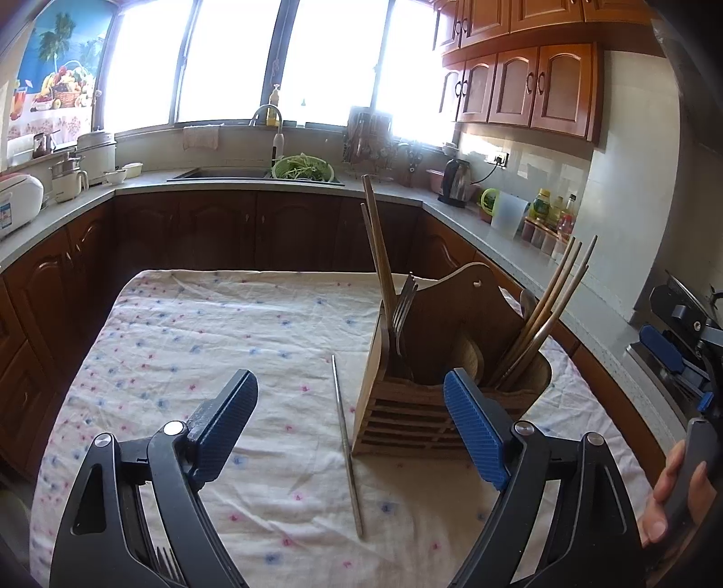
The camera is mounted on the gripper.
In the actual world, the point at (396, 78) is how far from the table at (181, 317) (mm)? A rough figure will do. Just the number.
1935
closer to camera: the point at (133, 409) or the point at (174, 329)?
point at (133, 409)
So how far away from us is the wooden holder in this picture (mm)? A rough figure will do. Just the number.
237
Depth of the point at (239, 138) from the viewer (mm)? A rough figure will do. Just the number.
1331
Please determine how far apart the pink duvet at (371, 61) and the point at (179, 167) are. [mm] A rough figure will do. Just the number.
not visible
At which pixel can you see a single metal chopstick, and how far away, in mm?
(346, 448), 243 mm
